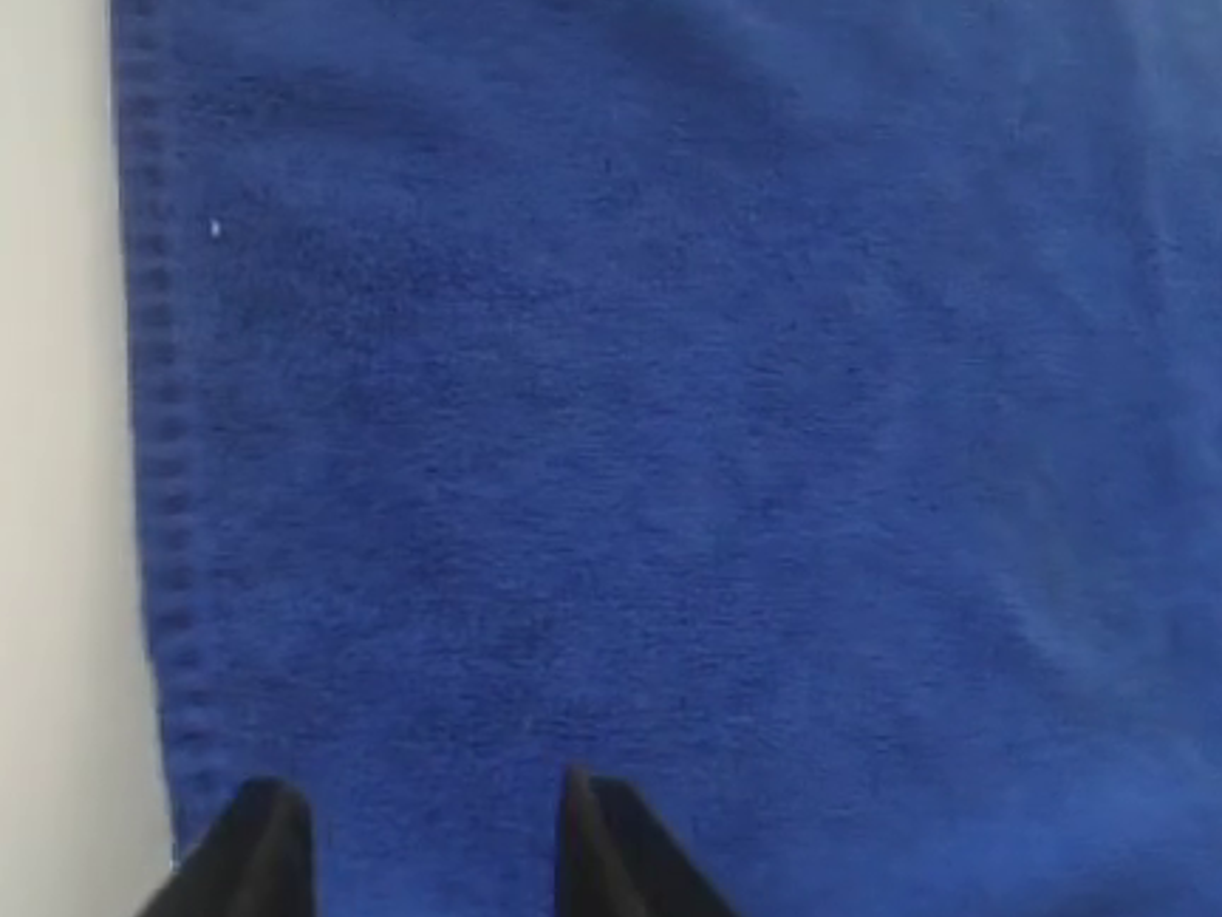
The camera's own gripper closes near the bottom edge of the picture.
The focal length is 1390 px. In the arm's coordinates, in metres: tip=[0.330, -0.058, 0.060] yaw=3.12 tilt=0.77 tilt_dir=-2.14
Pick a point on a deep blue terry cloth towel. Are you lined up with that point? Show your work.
Deep blue terry cloth towel: pixel (731, 338)
Going straight down, the gripper lands at: (243, 886)
Gap right in the image ≈ 0.075 m
Gap up in the image ≈ 0.083 m
Image right, in the arm's axes = (cos(yaw), sin(yaw)) = (cos(3.12), sin(3.12)) = (-1.000, 0.022)
Image up, in the arm's axes = (-sin(yaw), cos(yaw)) = (-0.022, -1.000)
Move = gap right × image right + gap up × image up = 0.075 × (-1.000, 0.022) + 0.083 × (-0.022, -1.000) = (-0.077, -0.081) m
New position = tip + move = (0.330, -0.058) + (-0.077, -0.081) = (0.253, -0.139) m
Distance to move = √((-0.077)² + (-0.081)²) = 0.112 m
Lined up (within 0.02 m)? 0.112 ≥ 0.02, so no
